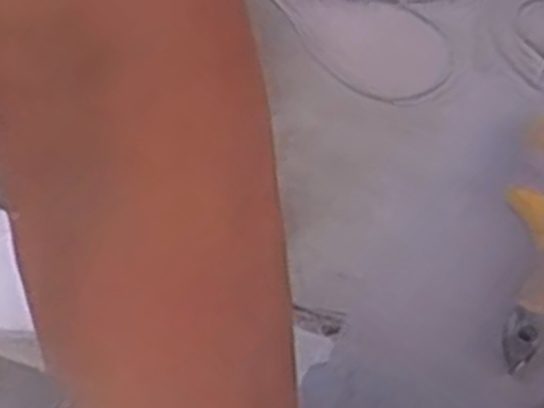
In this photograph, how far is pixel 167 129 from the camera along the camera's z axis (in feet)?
0.729

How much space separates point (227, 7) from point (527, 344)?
0.416 m

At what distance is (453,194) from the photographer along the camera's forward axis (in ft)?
2.443

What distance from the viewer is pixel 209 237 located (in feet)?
0.755

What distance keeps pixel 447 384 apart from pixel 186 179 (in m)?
0.393

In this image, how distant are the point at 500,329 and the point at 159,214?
420 mm

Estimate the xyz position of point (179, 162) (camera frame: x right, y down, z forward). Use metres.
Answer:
(-0.022, -0.010, 0.225)

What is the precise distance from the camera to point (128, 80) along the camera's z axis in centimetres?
21.5

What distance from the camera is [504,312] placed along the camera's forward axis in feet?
2.010

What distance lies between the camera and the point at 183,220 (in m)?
0.228

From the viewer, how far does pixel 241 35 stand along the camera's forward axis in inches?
9.54

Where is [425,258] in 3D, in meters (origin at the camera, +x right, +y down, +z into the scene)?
(0.113, 0.040, 0.683)

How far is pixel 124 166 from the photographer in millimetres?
226

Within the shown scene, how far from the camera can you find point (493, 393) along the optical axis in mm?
575

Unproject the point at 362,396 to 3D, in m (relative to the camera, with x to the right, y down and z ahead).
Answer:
(0.055, 0.115, 0.566)
